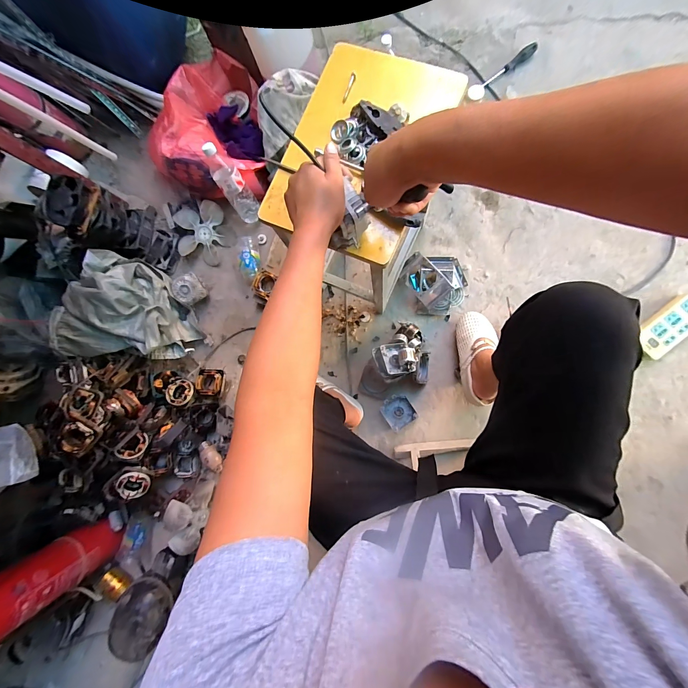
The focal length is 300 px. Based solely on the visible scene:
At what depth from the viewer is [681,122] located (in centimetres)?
12.9

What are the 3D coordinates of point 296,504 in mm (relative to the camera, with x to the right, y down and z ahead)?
(-38, 128, 242)

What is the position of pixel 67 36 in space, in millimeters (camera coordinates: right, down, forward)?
(-751, -835, 825)

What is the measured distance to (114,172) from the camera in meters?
1.028

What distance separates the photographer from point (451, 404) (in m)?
0.864

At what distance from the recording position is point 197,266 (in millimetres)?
964

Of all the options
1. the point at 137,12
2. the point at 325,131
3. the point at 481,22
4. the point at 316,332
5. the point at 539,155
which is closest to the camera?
the point at 539,155

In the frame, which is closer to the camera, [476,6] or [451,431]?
[451,431]

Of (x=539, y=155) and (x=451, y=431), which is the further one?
(x=451, y=431)

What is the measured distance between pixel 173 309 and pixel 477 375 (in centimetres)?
88.1

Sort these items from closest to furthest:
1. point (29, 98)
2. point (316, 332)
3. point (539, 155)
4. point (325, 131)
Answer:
1. point (539, 155)
2. point (316, 332)
3. point (325, 131)
4. point (29, 98)

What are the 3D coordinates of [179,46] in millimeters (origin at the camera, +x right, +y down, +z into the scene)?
(-525, -950, 970)

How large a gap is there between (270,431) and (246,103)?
1011mm

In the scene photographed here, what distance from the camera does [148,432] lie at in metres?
0.887

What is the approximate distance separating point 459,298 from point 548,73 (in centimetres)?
69.7

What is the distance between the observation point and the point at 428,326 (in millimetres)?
890

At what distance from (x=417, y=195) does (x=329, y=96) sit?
0.364 meters

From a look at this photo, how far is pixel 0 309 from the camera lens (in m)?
0.914

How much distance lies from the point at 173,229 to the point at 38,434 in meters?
0.676

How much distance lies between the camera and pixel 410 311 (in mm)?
890

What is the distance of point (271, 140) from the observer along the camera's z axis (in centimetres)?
83.3

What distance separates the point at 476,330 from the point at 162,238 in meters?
0.963
